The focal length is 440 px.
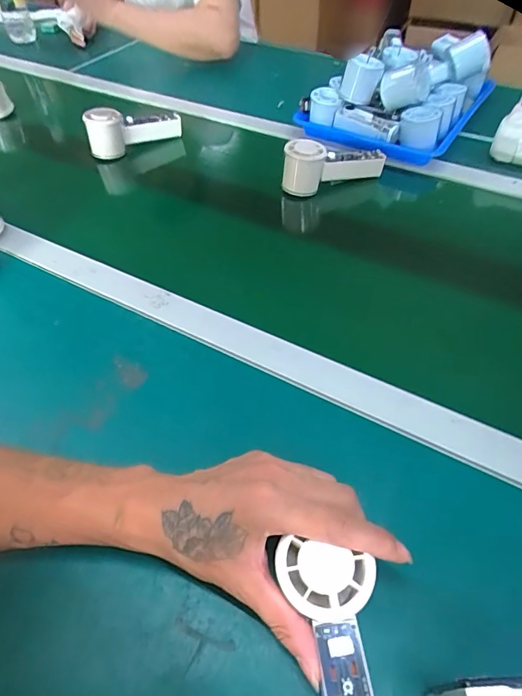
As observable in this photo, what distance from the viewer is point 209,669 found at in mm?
270

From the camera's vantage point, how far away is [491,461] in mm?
351

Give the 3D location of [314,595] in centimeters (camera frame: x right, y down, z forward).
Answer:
(3.0, 14.0, 24.8)

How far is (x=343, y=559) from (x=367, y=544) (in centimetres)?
1.8

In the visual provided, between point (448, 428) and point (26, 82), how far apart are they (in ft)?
4.79

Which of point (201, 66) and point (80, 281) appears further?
point (201, 66)

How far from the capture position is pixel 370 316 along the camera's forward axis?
72.5 centimetres

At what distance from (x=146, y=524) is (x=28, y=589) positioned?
0.357 feet

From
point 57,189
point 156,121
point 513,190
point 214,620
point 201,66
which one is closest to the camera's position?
point 214,620

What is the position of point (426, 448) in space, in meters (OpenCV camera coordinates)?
(0.138, 0.083, 0.364)

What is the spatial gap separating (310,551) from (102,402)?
0.23m

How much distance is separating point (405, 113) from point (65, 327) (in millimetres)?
574

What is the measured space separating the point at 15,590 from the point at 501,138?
78.7cm

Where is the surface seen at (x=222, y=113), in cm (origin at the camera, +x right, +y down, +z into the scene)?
(-7.1, -43.3, 80.9)

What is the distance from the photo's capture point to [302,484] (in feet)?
0.89

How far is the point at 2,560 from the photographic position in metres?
0.31

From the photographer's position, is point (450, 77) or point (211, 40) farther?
point (211, 40)

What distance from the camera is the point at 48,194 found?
90.2 cm

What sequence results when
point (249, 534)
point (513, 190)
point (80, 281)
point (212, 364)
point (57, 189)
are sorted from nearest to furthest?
point (249, 534), point (212, 364), point (80, 281), point (513, 190), point (57, 189)

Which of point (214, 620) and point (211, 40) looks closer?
point (214, 620)

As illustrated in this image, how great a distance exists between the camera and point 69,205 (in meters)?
0.90

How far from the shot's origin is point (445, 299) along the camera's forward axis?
638 mm

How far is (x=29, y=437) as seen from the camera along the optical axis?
37.2 cm
